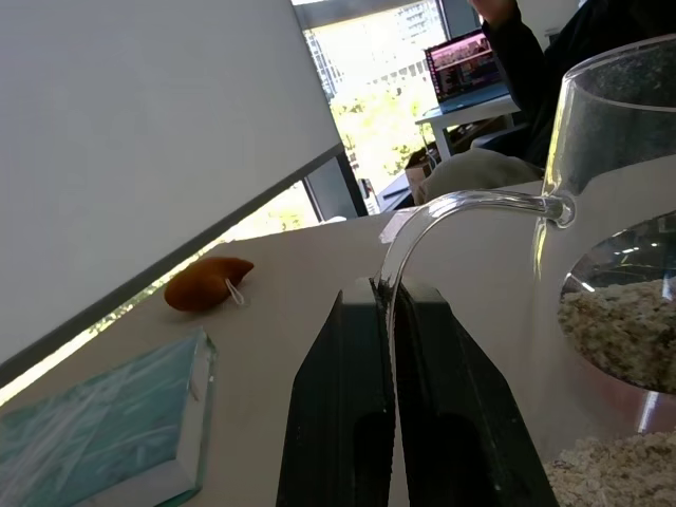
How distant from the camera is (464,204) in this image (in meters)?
0.094

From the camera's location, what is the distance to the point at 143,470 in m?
0.229

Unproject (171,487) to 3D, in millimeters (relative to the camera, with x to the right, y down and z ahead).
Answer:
(-96, 135, 236)

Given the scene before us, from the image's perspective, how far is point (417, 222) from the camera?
0.092 meters

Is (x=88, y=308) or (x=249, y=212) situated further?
(x=249, y=212)

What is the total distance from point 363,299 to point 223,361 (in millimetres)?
320

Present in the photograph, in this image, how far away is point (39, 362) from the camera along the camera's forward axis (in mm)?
608

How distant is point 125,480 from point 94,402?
0.446 ft

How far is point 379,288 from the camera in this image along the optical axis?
0.092m

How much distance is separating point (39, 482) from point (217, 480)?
11.8 cm

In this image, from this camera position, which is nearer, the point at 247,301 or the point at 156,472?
the point at 156,472

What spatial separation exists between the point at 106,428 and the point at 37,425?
0.102 metres

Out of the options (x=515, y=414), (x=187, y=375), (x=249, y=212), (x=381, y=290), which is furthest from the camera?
(x=249, y=212)

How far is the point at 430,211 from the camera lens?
0.302 ft

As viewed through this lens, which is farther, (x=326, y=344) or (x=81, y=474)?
(x=81, y=474)

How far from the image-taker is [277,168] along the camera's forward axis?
108.7 centimetres

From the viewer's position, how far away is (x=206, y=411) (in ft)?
1.006

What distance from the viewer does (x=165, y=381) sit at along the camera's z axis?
12.52 inches

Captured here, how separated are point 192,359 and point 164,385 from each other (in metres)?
0.029

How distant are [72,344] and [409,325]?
2.407 feet

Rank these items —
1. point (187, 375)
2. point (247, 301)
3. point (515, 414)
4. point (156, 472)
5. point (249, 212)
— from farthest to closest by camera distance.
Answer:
point (249, 212), point (247, 301), point (187, 375), point (156, 472), point (515, 414)

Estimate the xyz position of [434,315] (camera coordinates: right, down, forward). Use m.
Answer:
(0.018, 0.011, 0.077)

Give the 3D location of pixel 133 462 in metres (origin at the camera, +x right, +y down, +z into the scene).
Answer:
(-0.119, 0.121, 0.239)
